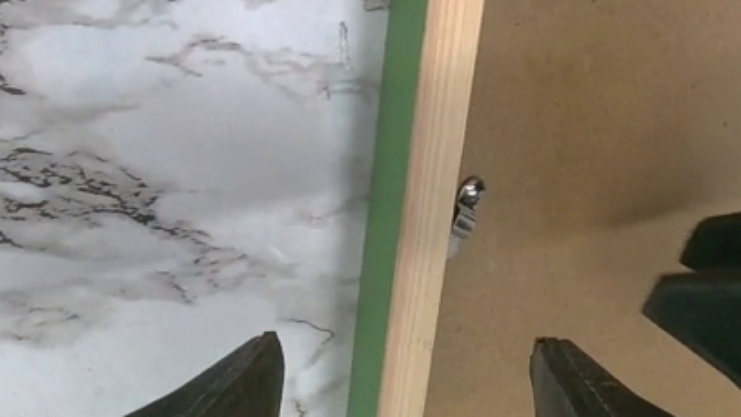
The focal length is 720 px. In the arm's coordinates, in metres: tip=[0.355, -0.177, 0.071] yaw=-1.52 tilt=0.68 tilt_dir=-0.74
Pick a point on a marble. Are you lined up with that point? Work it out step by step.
Marble: at (121, 20)
Spot straight below the gripper: (318, 266)
Gap right in the picture ≈ -0.039 m
Gap up in the picture ≈ 0.065 m
Picture right, in the arm's axes = (cos(yaw), sin(yaw)) = (cos(-1.52), sin(-1.52)) = (0.051, -0.999)
Picture up, in the arm's axes = (-sin(yaw), cos(yaw)) = (0.999, 0.051)
Move = gap right × picture right + gap up × picture up = -0.039 × (0.051, -0.999) + 0.065 × (0.999, 0.051) = (0.063, 0.042) m
New position = tip + move = (0.355, -0.177) + (0.063, 0.042) = (0.418, -0.135) m
Distance to move = √(0.063² + 0.042²) = 0.076 m
Lined up (within 0.02 m)? 0.076 ≥ 0.02, so no
